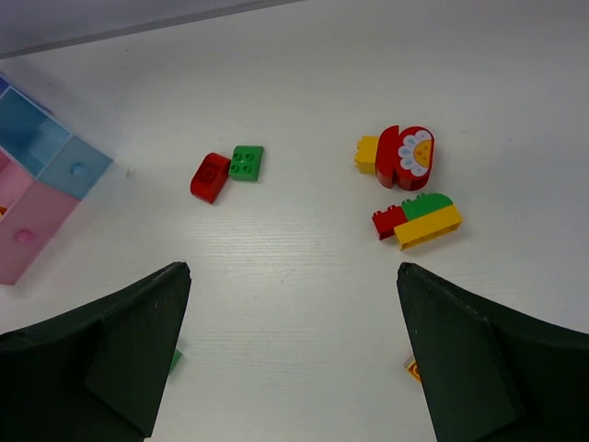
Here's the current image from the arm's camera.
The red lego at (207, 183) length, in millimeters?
About 58 millimeters
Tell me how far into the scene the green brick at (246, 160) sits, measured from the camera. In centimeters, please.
About 44.6 centimeters
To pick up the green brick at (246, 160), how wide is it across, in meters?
About 0.035 meters
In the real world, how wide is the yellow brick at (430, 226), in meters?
About 0.026 meters
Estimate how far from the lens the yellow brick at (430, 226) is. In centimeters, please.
About 35.5 centimeters
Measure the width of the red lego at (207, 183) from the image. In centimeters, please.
About 3.7 centimeters
